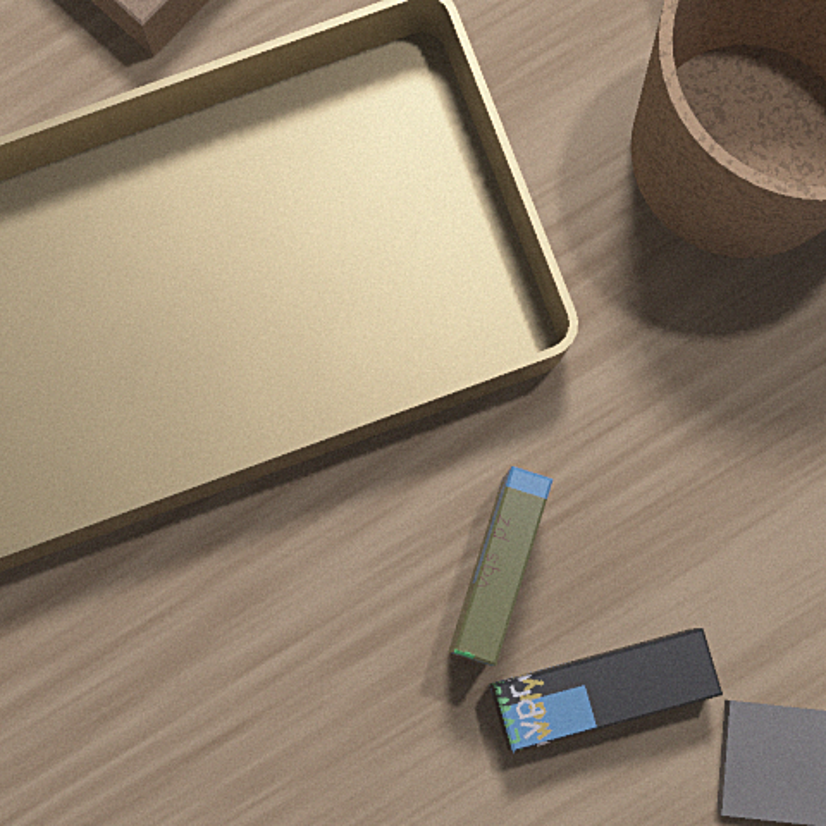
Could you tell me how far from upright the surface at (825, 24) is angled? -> 4 deg.
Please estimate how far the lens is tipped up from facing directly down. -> 8 deg.
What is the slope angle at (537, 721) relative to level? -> 0 deg.
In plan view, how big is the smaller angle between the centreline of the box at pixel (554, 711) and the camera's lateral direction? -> 15 deg.
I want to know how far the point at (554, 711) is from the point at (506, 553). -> 0.05 m.
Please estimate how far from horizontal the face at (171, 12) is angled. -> 90 deg.
